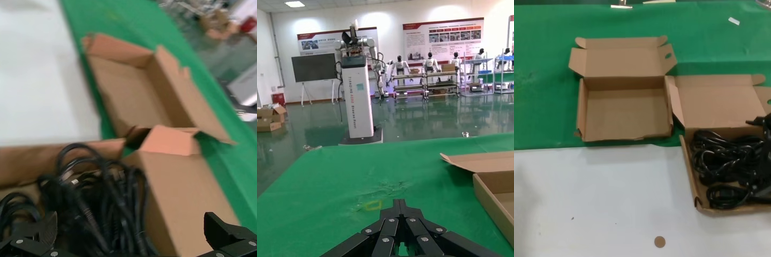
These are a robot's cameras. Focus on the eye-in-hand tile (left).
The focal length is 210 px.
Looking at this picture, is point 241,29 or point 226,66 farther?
point 241,29

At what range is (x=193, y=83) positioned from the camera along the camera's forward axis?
717 mm

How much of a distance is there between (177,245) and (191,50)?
81.3cm

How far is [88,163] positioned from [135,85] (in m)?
0.276

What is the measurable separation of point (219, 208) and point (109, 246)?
27.7 cm

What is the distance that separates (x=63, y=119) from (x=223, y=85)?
2419mm

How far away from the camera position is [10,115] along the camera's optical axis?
297 mm

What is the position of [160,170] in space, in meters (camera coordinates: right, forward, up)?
(0.053, 0.350, -0.070)

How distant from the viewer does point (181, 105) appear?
488 millimetres

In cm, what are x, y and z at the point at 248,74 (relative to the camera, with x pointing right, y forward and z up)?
(126.1, 228.8, 56.8)

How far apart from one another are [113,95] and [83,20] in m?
0.270

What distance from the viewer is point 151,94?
1.739 feet

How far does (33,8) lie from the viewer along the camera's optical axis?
47.8 cm

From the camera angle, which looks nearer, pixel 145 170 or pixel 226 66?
pixel 145 170

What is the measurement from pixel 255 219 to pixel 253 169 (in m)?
0.173

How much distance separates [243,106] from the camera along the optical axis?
2377 millimetres

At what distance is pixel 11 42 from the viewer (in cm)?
38.0

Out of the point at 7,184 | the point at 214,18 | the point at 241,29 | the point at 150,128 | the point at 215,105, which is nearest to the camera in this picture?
the point at 7,184

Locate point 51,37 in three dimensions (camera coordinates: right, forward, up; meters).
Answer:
(-0.171, 0.451, 0.200)

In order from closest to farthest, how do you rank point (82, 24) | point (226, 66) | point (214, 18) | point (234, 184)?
point (234, 184) < point (82, 24) < point (226, 66) < point (214, 18)

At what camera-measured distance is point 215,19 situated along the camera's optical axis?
475.4 cm

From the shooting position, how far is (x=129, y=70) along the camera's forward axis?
53.7 centimetres

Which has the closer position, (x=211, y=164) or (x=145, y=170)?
(x=145, y=170)
